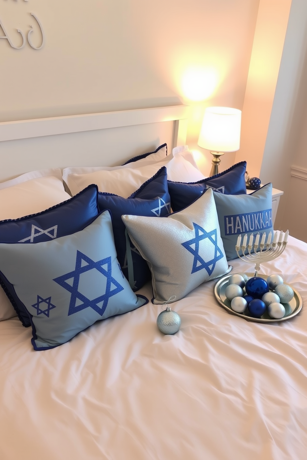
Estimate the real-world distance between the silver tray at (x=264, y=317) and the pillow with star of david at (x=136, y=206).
Roughly 67.5 centimetres.
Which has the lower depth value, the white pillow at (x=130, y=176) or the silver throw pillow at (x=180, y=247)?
the silver throw pillow
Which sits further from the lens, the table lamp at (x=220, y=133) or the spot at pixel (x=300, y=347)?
The table lamp at (x=220, y=133) lies farther out.
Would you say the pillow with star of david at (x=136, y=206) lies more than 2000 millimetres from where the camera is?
Yes.
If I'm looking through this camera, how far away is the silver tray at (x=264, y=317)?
Its depth is about 223.2 centimetres.
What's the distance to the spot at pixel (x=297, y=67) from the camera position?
336.2 centimetres from the camera.
